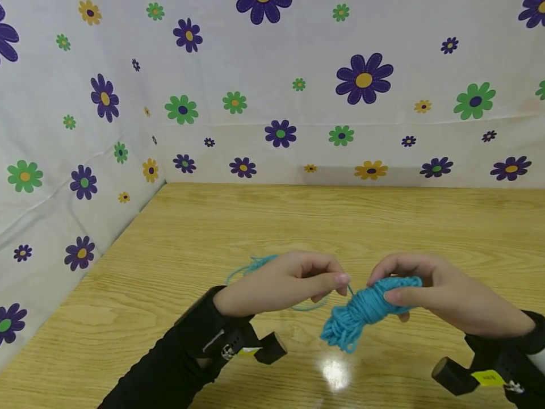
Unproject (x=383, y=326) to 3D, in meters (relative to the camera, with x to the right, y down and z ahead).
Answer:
(0.159, 0.195, 0.418)

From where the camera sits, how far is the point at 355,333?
26.4 centimetres

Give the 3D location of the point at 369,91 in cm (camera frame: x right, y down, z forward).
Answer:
(18.1, -23.4, 54.6)

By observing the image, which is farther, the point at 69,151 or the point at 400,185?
the point at 400,185

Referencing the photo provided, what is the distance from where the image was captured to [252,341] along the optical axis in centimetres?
28.4

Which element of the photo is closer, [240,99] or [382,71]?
[382,71]

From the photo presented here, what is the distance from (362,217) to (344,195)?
0.300 ft

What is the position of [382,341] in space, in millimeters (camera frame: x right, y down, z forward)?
(150, 207, 398)

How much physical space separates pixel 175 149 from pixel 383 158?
494 millimetres

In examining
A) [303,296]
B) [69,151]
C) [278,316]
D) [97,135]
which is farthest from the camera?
[97,135]

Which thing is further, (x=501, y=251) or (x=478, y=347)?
(x=501, y=251)

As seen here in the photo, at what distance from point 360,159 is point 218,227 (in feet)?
1.157

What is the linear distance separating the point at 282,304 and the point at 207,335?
77 millimetres

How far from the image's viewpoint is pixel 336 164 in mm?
662

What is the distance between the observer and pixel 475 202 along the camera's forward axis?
624mm

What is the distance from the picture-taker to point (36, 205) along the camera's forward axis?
434 millimetres

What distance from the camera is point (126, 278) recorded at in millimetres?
527

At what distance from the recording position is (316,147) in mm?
640

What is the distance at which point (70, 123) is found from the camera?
499 mm

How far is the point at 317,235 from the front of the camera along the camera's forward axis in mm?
579

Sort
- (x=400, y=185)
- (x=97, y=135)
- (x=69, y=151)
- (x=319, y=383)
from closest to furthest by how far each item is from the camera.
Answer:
(x=319, y=383) → (x=69, y=151) → (x=97, y=135) → (x=400, y=185)

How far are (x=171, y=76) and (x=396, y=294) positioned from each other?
59.9 cm

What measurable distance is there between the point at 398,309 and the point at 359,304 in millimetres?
35
